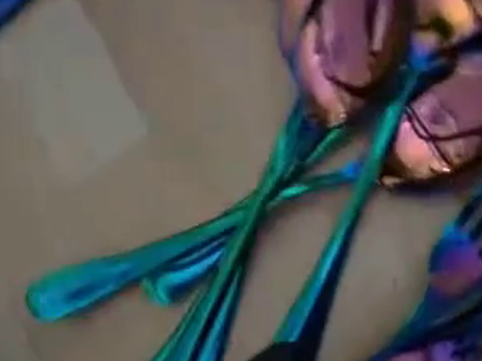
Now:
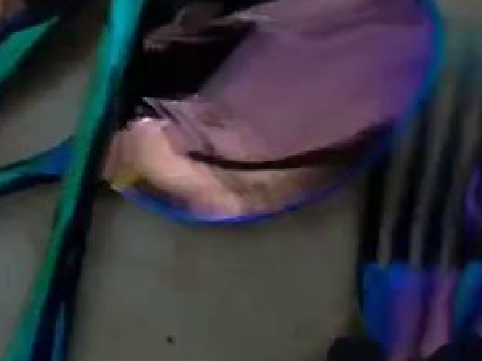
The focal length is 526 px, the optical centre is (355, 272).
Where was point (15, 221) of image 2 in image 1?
[327, 207]
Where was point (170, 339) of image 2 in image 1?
[393, 276]
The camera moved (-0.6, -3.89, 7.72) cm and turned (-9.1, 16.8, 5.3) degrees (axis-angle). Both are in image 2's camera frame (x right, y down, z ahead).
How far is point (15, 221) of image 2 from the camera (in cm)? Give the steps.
Same point in image 1: (327, 207)
Lens distortion: too large to triangulate
Estimated depth ≈ 9.2 cm
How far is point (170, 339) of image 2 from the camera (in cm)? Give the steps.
Same point in image 1: (393, 276)
Lens distortion: small
Corrected for the turn = (393, 276) rotated by (9.1, -16.8, -5.3) degrees = (232, 194)
Shift in y = 194 - 339 = -145 px
Pixels from centre = 194 - 272 = -78 px
Depth = (focal length × move down - pixels from centre × move ahead) / shift = (526 × (-3.89) - (-78) × 7.72) / (-145) = (-2046.14 - (-602.16)) / (-145) = -1443.98 / (-145) = 10.0 cm
